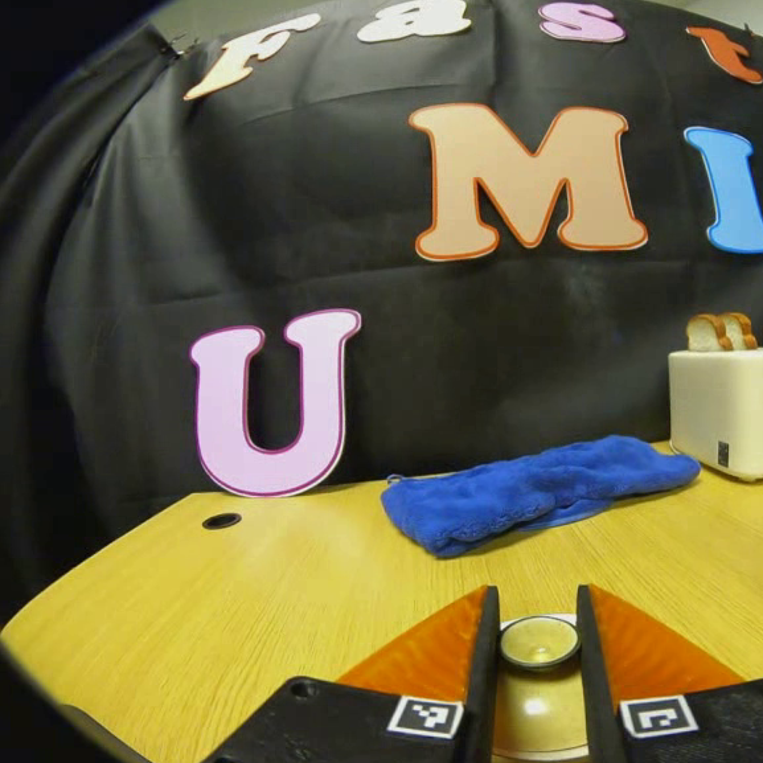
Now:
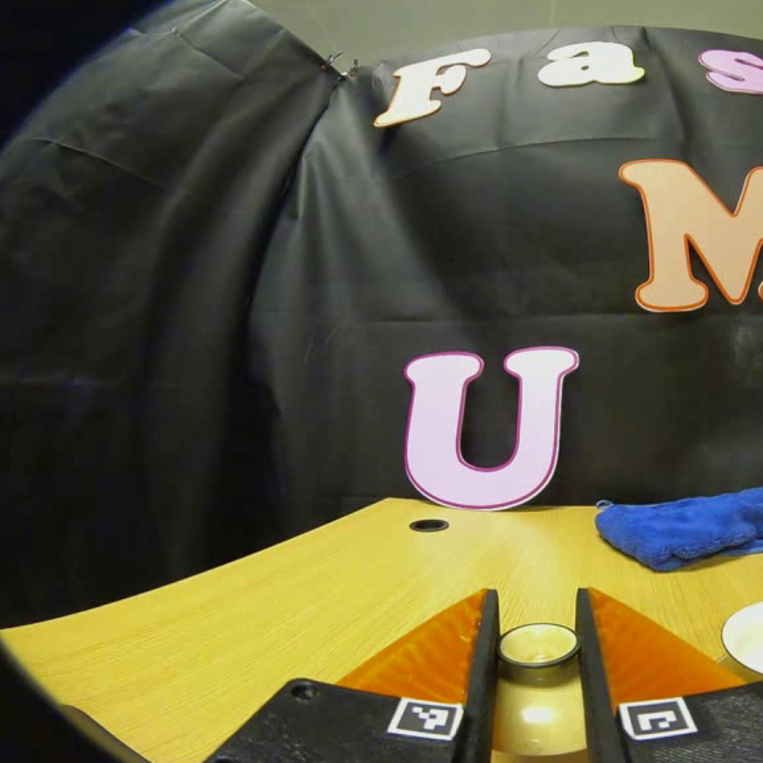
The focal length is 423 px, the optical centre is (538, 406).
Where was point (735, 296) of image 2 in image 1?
[530, 239]
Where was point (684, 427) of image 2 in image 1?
[479, 386]
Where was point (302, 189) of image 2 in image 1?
[101, 174]
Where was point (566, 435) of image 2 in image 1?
[354, 405]
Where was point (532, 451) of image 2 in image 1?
[318, 426]
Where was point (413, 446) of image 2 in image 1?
[203, 433]
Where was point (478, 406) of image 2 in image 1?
[264, 383]
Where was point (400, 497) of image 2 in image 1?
[200, 492]
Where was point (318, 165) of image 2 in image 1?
[121, 147]
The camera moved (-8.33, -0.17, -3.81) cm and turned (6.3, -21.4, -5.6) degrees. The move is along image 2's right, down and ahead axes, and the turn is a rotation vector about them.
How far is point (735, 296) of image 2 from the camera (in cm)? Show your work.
Same point in image 1: (530, 239)
Lens distortion: too large to triangulate
Estimated depth ≈ 59.2 cm
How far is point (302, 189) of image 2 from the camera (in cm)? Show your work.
Same point in image 1: (101, 174)
Lens distortion: too large to triangulate
Estimated depth ≈ 58.3 cm
